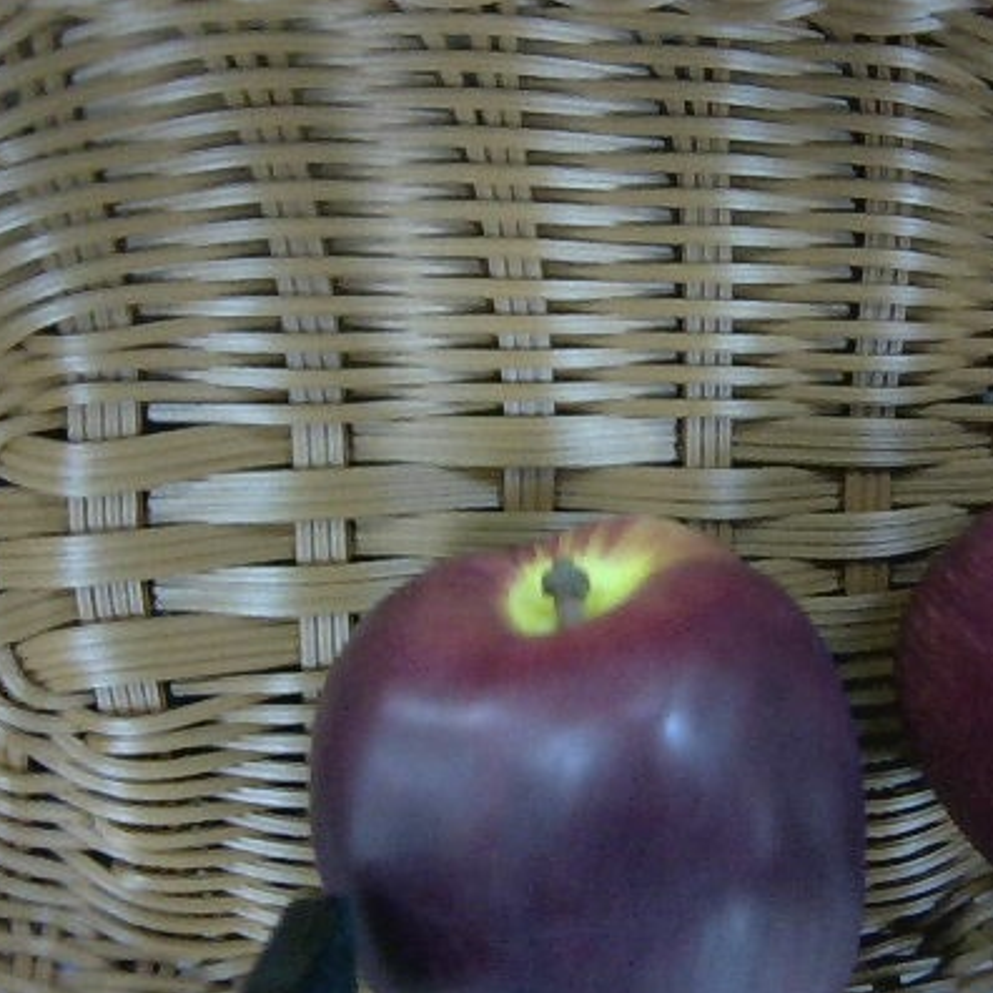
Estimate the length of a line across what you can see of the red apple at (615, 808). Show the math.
Physical size ≈ 7.3 cm
Opposite edges: (312, 808), (861, 808)
Size in the image = 861 - 312 = 549 px
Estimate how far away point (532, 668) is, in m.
0.143
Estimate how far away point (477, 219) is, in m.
0.188
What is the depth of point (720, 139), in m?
0.193
